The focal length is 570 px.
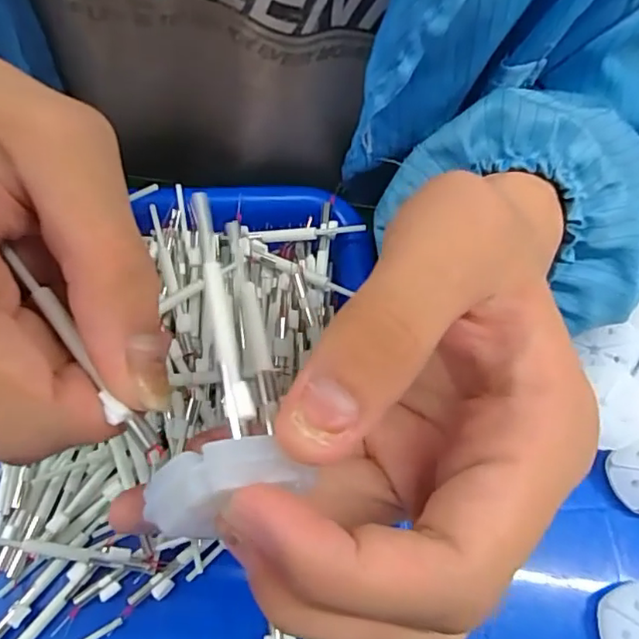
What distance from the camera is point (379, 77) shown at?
0.210 m

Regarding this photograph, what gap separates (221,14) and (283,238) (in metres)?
0.092

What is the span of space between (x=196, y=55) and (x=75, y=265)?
136mm

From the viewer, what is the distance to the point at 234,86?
0.236 meters

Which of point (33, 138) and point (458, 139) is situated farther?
point (458, 139)

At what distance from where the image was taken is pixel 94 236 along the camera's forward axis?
12.0 centimetres

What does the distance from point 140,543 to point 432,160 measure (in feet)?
0.587

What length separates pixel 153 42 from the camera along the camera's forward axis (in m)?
0.217

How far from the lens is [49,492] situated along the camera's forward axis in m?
0.208

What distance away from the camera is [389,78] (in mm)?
207

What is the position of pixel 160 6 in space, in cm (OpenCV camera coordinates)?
(-5.7, -10.8, 20.3)

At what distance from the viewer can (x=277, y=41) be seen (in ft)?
0.692

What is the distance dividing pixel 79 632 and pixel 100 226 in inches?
6.24

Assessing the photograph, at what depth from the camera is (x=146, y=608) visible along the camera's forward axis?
19.9 cm

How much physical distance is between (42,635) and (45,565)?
0.080ft

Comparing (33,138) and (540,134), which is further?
(540,134)

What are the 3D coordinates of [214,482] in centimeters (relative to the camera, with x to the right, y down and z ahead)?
(-2.1, 3.2, 10.5)

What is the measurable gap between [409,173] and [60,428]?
157 mm

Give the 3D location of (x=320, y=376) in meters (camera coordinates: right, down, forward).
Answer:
(-0.001, 0.012, 0.110)

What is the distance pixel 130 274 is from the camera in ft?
0.399
